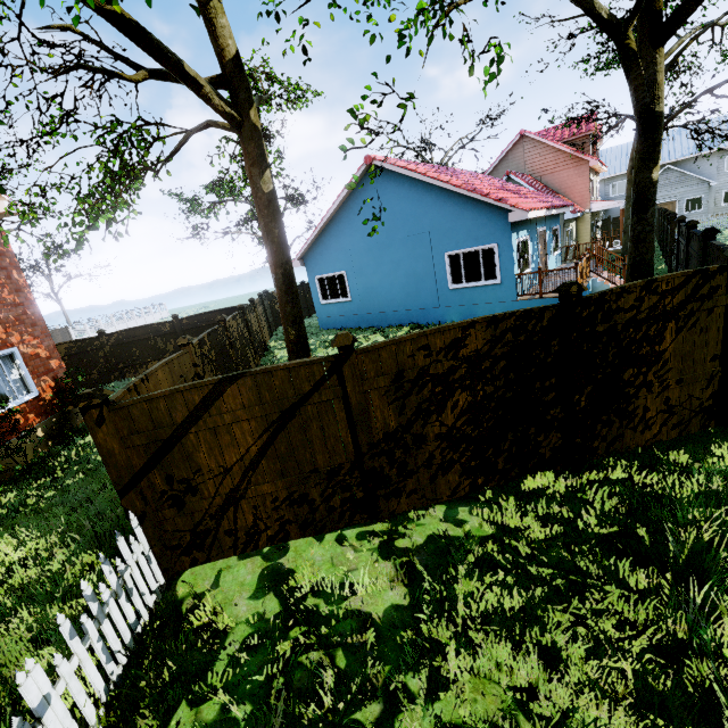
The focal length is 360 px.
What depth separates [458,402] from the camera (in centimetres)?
468

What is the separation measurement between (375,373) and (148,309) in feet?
244

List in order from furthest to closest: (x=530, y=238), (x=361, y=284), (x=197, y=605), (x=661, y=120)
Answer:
(x=361, y=284) > (x=530, y=238) > (x=661, y=120) > (x=197, y=605)

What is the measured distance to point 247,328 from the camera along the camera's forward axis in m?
13.7

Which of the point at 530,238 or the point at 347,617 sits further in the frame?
the point at 530,238

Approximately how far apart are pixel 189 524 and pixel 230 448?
117 centimetres

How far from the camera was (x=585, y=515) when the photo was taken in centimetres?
426

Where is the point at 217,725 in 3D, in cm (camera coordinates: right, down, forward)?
(-117, 290, 292)

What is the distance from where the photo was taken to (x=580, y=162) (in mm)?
24891

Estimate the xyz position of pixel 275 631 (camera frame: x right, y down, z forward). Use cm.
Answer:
(-88, 269, 365)

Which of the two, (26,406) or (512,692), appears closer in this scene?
(512,692)

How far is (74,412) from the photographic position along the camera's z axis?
449 inches

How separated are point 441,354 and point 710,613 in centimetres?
328

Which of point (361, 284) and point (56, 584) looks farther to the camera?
point (361, 284)

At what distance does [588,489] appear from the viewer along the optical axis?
15.6 ft

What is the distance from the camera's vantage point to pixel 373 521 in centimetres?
507

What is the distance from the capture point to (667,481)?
177 inches

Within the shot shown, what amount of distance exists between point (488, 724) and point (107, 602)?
11.4 ft

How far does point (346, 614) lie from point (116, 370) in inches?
654

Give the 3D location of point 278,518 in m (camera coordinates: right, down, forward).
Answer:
(-1.11, 2.00, 4.72)

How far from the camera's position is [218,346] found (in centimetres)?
925

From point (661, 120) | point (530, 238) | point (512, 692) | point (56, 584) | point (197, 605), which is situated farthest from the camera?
point (530, 238)

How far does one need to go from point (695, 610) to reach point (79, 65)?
9779mm
